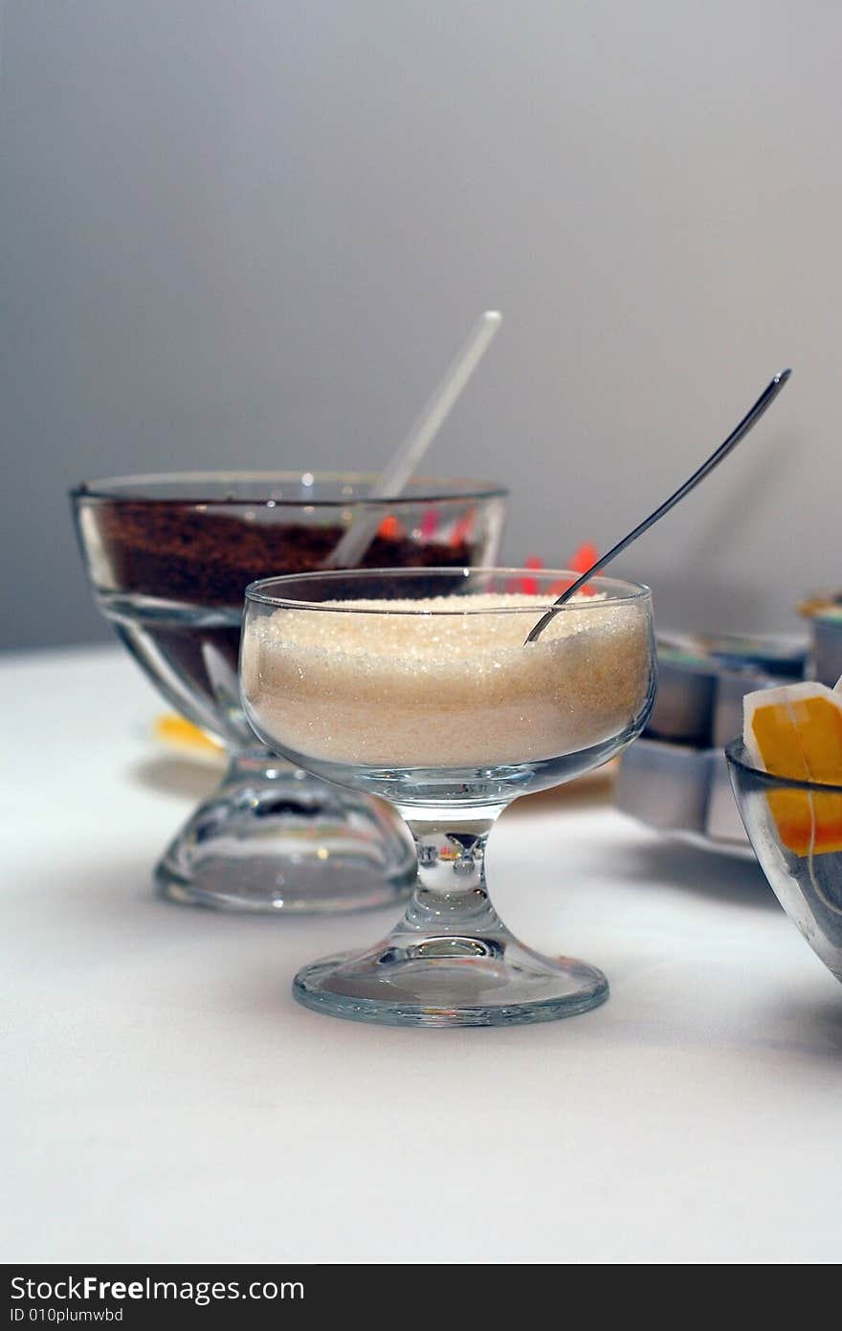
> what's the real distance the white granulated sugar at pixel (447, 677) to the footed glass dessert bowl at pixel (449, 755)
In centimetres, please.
1.8 cm.
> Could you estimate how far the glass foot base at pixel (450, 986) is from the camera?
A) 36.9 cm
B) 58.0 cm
B) 58.0 cm
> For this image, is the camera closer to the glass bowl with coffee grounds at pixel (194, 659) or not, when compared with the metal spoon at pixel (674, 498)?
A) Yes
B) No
B) No
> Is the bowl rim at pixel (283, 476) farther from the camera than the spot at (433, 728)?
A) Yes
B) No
A) Yes
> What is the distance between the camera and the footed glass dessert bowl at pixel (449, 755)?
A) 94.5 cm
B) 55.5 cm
B) 55.5 cm
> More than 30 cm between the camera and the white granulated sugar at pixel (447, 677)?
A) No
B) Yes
B) Yes
